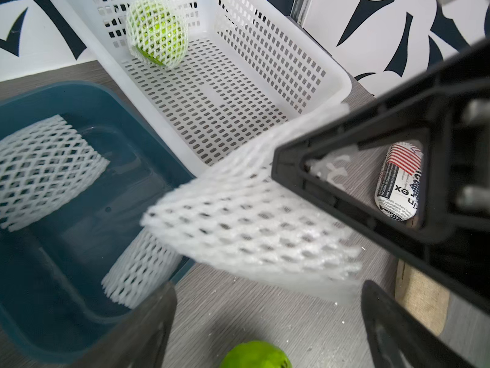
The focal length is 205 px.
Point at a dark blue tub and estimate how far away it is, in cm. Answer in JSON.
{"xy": [93, 229], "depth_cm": 22.8}
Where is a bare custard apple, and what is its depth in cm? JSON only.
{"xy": [256, 354], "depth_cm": 17.9}
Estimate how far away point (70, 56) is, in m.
0.34
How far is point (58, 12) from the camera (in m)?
0.30
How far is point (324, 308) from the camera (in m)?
0.26
